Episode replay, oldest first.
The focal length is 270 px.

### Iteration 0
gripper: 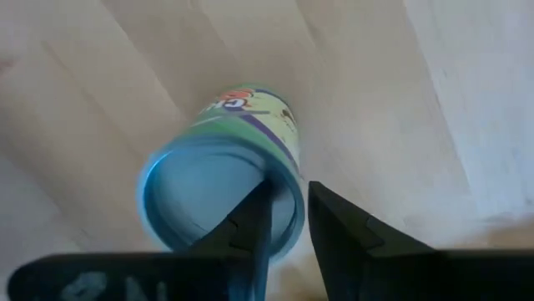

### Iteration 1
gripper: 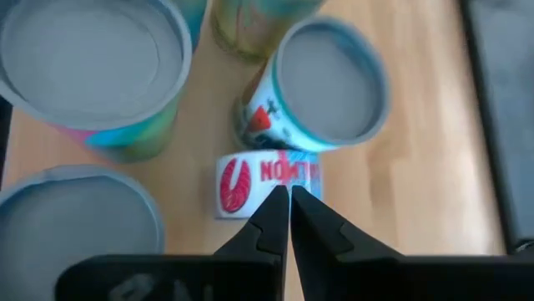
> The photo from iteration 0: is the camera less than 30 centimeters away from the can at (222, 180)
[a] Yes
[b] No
a
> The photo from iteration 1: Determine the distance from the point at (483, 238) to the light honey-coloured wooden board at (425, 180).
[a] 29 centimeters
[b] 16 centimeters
b
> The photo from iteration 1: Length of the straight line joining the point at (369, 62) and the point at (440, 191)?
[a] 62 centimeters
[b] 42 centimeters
b
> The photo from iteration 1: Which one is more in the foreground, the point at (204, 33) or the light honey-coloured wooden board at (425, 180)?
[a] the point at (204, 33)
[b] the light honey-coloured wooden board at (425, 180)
a
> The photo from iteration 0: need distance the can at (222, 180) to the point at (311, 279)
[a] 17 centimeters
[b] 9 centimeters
a
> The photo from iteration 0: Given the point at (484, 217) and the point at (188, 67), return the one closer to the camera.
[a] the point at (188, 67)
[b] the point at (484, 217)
a
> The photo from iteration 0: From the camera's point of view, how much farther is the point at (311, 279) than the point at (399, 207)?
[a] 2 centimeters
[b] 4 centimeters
b
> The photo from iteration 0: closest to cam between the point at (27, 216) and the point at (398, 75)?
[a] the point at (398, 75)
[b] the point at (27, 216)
a
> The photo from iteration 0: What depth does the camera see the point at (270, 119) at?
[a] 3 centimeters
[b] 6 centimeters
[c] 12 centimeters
c
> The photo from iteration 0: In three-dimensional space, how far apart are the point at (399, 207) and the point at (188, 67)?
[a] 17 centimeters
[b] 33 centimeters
a
